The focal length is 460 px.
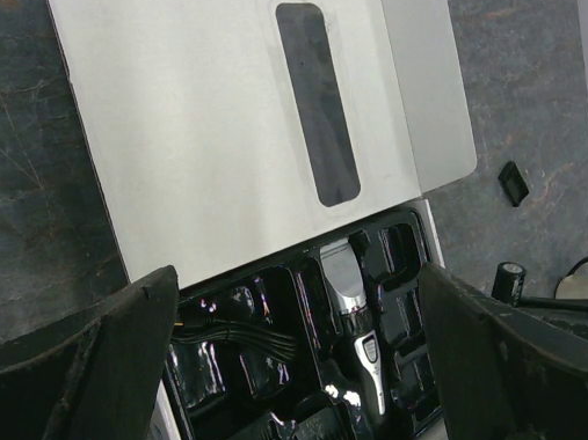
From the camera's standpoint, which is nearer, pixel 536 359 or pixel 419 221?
pixel 536 359

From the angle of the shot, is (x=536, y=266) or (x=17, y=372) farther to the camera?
(x=536, y=266)

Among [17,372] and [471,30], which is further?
[471,30]

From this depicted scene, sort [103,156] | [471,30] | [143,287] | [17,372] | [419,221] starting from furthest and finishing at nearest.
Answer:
1. [471,30]
2. [419,221]
3. [103,156]
4. [143,287]
5. [17,372]

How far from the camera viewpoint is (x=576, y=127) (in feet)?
2.396

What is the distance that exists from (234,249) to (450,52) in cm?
22.7

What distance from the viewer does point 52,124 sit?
0.296 m

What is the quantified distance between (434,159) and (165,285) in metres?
0.307

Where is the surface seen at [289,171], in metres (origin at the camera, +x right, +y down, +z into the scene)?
(-0.003, -0.034, 0.323)

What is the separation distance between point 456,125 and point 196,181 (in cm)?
21.6

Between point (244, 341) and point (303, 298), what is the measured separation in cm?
5.4

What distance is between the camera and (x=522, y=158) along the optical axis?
0.625 m

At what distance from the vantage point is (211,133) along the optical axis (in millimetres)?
289

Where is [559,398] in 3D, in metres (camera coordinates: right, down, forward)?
(0.040, 0.027, 0.067)

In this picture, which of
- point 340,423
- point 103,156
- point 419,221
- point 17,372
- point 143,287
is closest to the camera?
point 17,372

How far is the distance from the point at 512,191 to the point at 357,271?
1.077 feet

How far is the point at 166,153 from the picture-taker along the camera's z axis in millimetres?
271

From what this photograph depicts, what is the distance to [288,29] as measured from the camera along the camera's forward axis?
326 millimetres

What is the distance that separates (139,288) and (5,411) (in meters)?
0.055

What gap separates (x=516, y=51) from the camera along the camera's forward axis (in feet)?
2.084

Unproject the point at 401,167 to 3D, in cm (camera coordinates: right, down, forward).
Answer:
(9.3, -4.6, 39.1)

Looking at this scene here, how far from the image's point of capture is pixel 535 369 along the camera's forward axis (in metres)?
0.074

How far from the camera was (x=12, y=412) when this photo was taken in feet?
0.211
